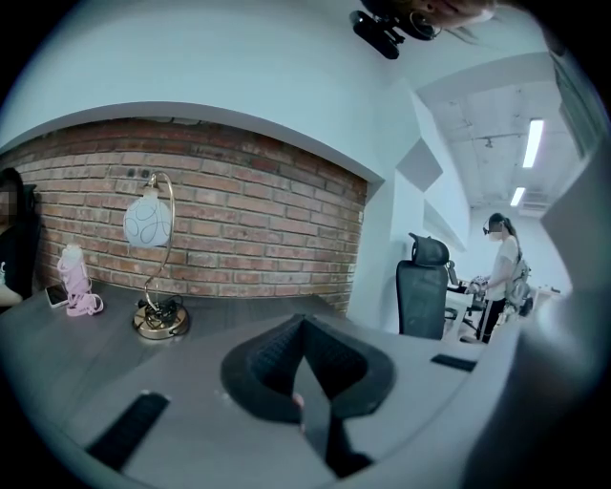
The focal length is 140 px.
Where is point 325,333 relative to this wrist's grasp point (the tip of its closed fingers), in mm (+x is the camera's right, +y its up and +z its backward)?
(4, 0, 32)

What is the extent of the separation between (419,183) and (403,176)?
0.201 m

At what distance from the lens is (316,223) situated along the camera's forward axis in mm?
677

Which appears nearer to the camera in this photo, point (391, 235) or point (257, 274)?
point (257, 274)

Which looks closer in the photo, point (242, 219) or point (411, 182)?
point (242, 219)

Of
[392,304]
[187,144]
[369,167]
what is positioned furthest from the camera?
[392,304]

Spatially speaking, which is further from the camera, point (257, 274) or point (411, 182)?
point (411, 182)

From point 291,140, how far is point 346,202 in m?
0.416

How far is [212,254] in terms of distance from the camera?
1.591ft

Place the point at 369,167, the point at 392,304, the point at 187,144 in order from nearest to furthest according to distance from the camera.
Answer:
1. the point at 187,144
2. the point at 369,167
3. the point at 392,304

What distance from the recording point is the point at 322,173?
0.662 m

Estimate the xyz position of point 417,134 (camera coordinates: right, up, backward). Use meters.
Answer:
(0.555, 0.545, -0.499)

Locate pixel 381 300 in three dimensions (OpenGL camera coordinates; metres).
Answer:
(0.395, -0.294, -0.672)

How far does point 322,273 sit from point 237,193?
1.753ft

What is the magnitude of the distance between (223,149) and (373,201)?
0.777 metres

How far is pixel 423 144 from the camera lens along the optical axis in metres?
0.519

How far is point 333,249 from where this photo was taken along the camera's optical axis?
29.11 inches

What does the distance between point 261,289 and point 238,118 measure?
0.662 m

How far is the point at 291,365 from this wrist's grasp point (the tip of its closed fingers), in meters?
0.045

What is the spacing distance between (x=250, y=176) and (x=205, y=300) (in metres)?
0.507

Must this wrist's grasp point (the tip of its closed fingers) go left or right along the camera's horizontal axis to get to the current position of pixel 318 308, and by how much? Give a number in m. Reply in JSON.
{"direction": "right", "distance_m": 0.046}

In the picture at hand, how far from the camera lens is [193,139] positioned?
0.394 m

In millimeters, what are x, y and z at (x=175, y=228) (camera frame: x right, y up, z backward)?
(-469, 55, -413)

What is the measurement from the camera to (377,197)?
0.737 m

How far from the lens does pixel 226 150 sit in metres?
0.461

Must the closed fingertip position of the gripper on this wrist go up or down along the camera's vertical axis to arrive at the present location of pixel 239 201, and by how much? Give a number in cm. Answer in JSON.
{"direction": "up", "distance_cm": 21.5}

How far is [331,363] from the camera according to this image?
70 mm
